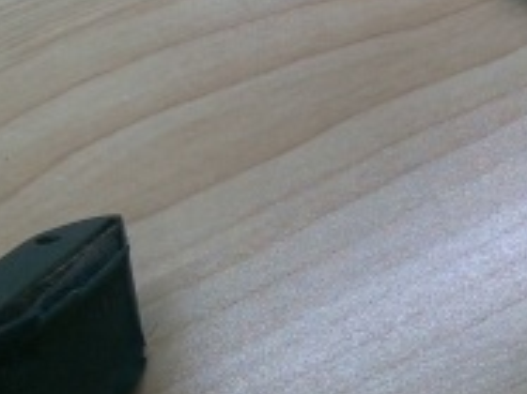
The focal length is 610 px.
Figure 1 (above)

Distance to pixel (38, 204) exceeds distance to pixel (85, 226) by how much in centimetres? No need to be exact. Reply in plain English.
Estimated 3 centimetres.
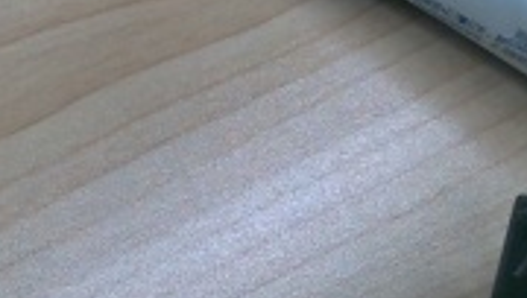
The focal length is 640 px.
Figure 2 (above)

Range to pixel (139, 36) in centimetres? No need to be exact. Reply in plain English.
Its depth is about 12 centimetres.
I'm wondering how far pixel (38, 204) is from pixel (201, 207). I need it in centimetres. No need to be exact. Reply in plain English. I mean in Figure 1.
3 centimetres or so.
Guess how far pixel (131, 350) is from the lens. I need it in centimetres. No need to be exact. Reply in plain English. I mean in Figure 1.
It's roughly 9 centimetres from the lens.
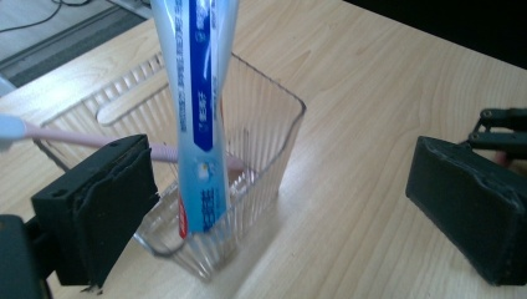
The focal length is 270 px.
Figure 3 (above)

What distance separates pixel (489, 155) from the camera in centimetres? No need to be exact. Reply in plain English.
Its depth is about 26 centimetres.
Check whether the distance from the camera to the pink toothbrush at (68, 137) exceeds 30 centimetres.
no
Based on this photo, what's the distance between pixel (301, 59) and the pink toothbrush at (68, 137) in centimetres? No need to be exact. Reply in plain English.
Just about 28 centimetres.
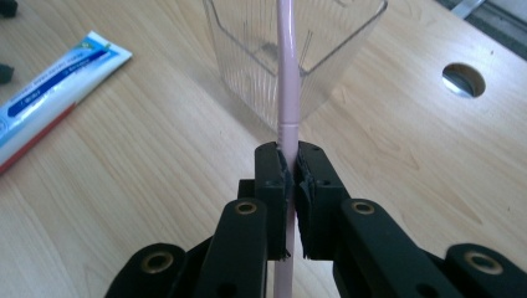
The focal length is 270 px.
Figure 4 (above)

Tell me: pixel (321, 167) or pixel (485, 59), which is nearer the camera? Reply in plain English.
The nearer one is pixel (321, 167).
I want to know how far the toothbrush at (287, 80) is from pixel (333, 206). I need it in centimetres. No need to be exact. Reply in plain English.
Straight line: 4 centimetres.
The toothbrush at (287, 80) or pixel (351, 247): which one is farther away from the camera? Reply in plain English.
That's the toothbrush at (287, 80).
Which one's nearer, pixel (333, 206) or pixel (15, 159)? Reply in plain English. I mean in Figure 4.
Should be pixel (333, 206).
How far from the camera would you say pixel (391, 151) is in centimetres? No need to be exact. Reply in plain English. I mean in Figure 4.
I'd estimate 27 centimetres.
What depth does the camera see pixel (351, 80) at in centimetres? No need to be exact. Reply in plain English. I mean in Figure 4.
That's 30 centimetres.
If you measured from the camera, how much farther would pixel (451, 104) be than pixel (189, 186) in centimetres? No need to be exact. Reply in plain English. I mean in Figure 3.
Depth difference is 15 centimetres.
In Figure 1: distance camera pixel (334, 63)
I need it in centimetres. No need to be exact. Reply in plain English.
About 12 centimetres from the camera.
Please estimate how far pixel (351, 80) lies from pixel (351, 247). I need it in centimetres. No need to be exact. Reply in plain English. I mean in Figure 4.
roughly 27 centimetres
